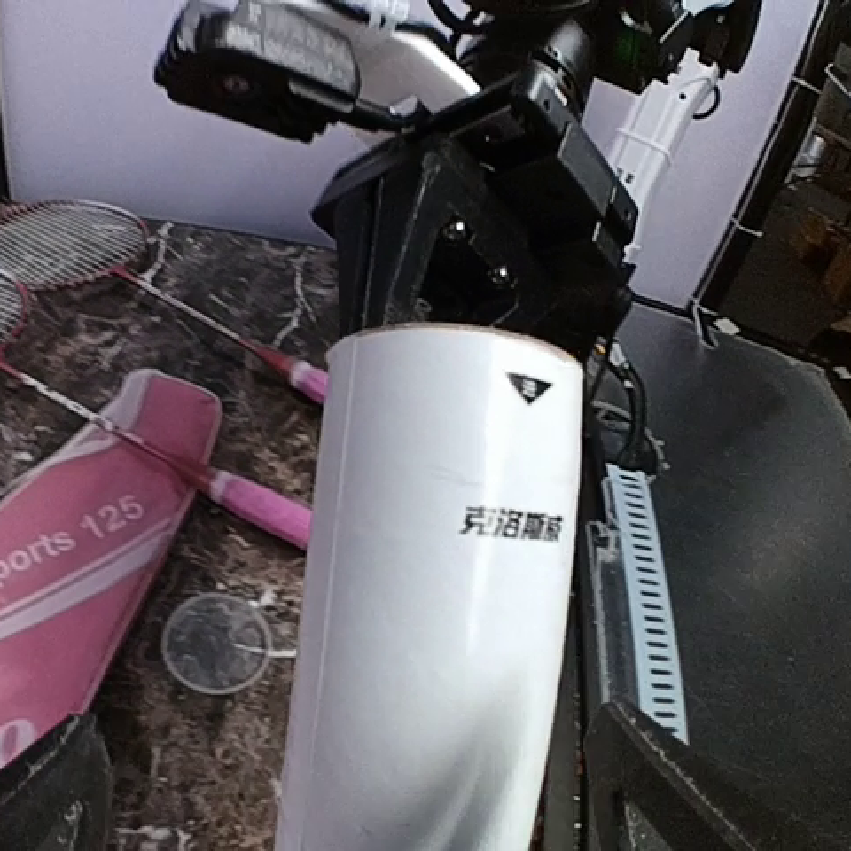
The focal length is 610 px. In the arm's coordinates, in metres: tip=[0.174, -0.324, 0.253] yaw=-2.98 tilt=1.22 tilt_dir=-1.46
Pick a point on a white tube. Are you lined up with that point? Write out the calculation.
White tube: at (445, 495)
Spot straight below the gripper: (334, 781)
Gap right in the picture: about 0.018 m
Gap up in the picture: about 0.046 m
Picture right, in the arm's axes = (cos(yaw), sin(yaw)) = (cos(-2.98), sin(-2.98)) = (-0.987, -0.161)
Picture up, in the arm's axes = (-sin(yaw), cos(yaw)) = (0.161, -0.987)
Move = gap right * picture right + gap up * picture up = 0.018 * (-0.987, -0.161) + 0.046 * (0.161, -0.987) = (-0.010, -0.048) m
New position = tip + move = (0.174, -0.324) + (-0.010, -0.048) = (0.164, -0.372) m
Distance to move = sqrt((-0.010)^2 + (-0.048)^2) = 0.049 m
Lined up (within 0.02 m)? 0.049 >= 0.02, so no
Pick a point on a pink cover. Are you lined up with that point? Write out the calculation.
Pink cover: at (0, 648)
Spot straight below the gripper: (334, 781)
Gap right in the picture: about -0.175 m
Gap up in the picture: about 0.100 m
Picture right, in the arm's axes = (cos(yaw), sin(yaw)) = (cos(-2.98), sin(-2.98)) = (-0.987, -0.161)
Picture up, in the arm's axes = (-sin(yaw), cos(yaw)) = (0.161, -0.987)
Move = gap right * picture right + gap up * picture up = -0.175 * (-0.987, -0.161) + 0.100 * (0.161, -0.987) = (0.189, -0.071) m
New position = tip + move = (0.174, -0.324) + (0.189, -0.071) = (0.363, -0.395) m
Distance to move = sqrt(0.189^2 + (-0.071)^2) = 0.202 m
Lined up (within 0.02 m)? 0.202 >= 0.02, so no
